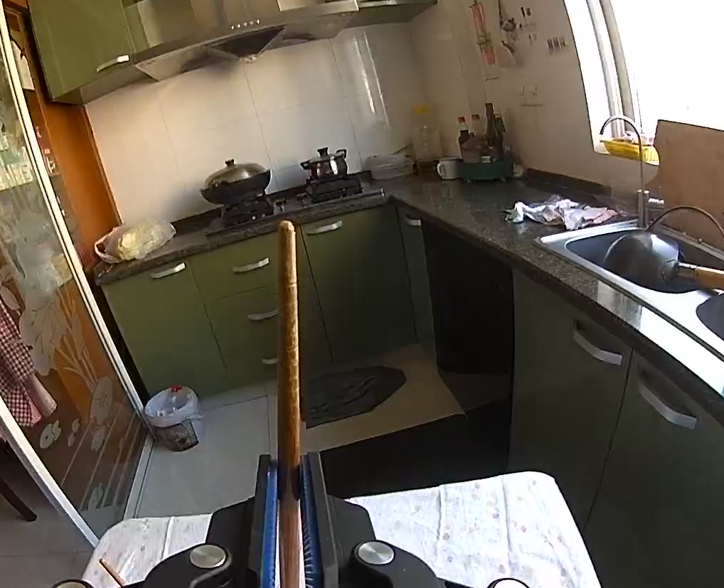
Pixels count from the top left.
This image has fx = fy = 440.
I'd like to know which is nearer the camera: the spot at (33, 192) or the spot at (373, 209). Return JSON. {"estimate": "spot at (33, 192)"}
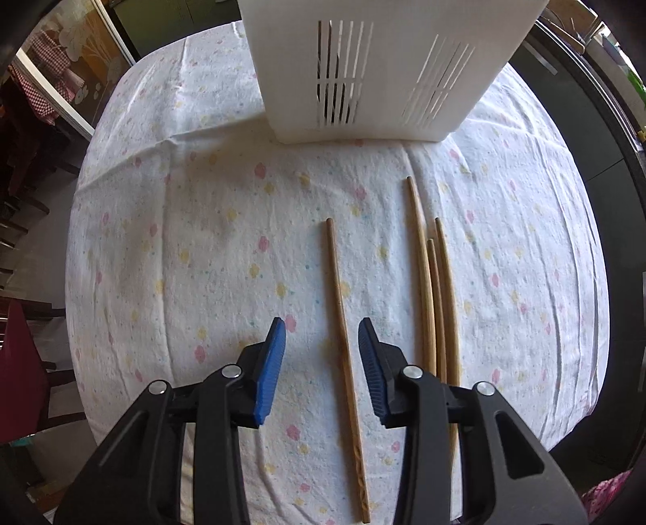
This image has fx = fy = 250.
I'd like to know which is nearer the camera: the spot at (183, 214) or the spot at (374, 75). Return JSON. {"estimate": "spot at (374, 75)"}
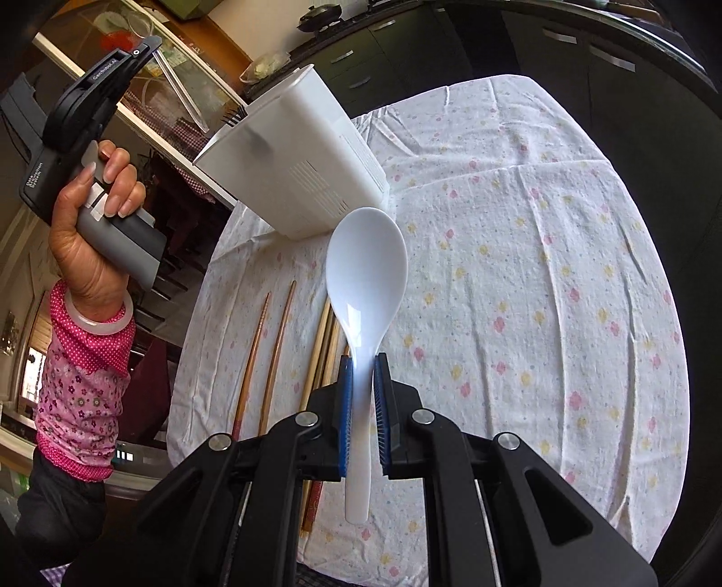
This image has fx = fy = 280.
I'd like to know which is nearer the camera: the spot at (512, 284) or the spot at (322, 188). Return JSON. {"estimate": "spot at (512, 284)"}
